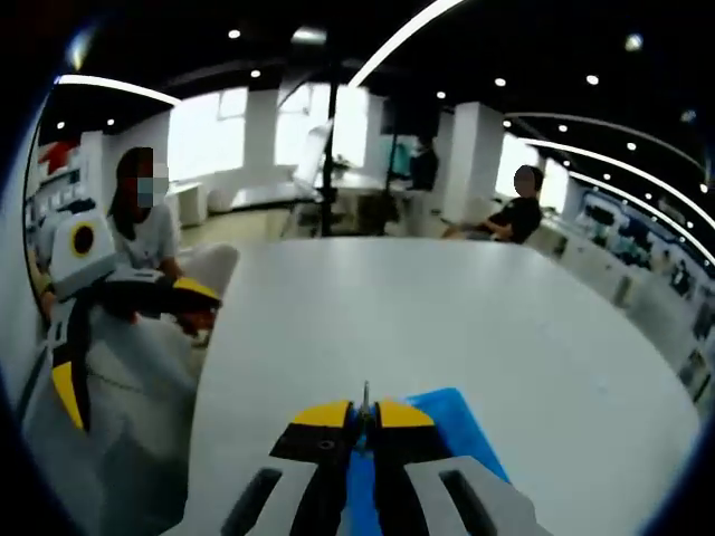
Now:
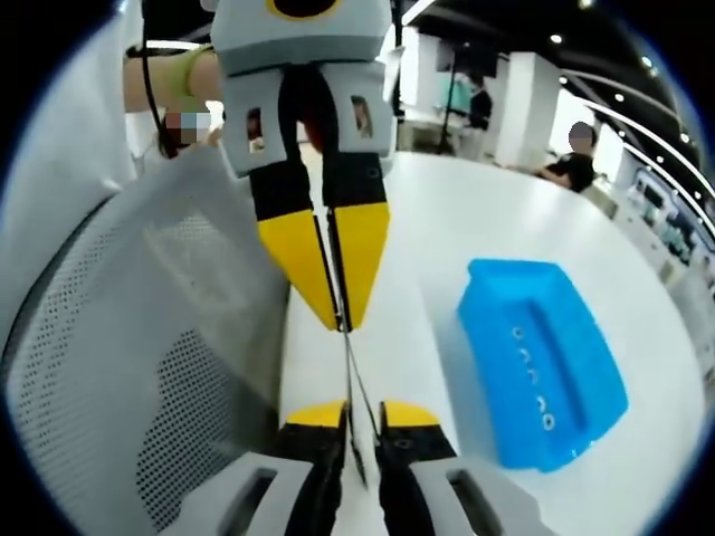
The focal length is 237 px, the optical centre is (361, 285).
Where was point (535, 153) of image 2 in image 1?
[481, 203]
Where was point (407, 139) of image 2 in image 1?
[352, 206]
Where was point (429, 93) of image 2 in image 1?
[375, 156]
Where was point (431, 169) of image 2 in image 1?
[352, 259]
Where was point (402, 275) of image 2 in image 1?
[289, 409]
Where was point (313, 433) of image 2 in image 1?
on the gripper
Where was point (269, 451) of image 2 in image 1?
on the gripper
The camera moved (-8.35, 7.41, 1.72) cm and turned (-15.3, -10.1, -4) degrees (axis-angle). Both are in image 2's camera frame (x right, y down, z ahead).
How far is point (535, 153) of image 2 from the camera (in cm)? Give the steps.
Same point in image 1: (481, 203)
Lens distortion: too large to triangulate
Depth by eye ~ 252.4 cm
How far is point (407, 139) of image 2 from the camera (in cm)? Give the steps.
Same point in image 1: (352, 206)
Lens distortion: too large to triangulate
Depth by eye ~ 216.7 cm
